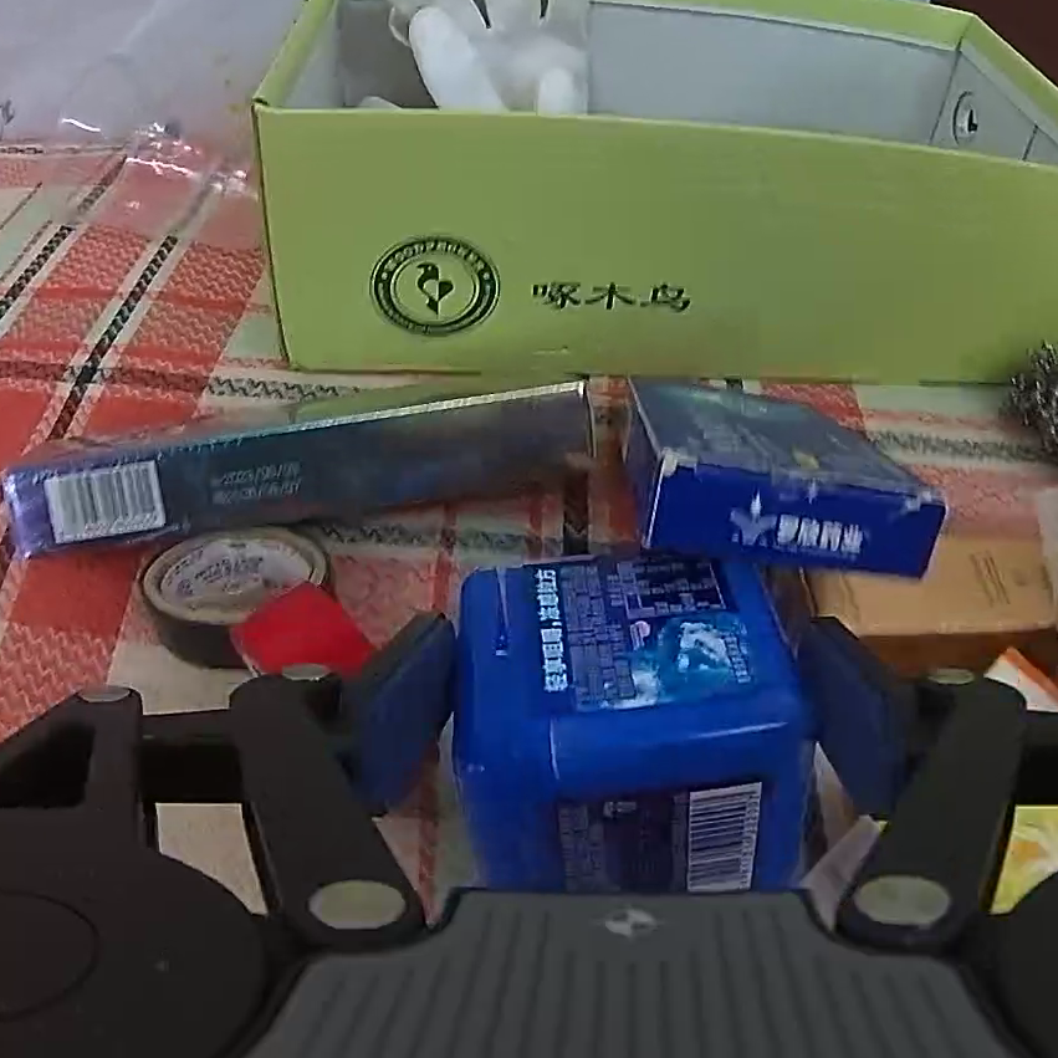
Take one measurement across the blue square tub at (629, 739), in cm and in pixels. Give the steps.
Real span: about 5.1 cm
Edge pixels: (451, 723), (811, 723)
Span in pixels = 811 - 451 = 360 px
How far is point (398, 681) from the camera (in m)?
0.11
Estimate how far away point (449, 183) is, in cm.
22.9
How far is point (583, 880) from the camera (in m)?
0.12
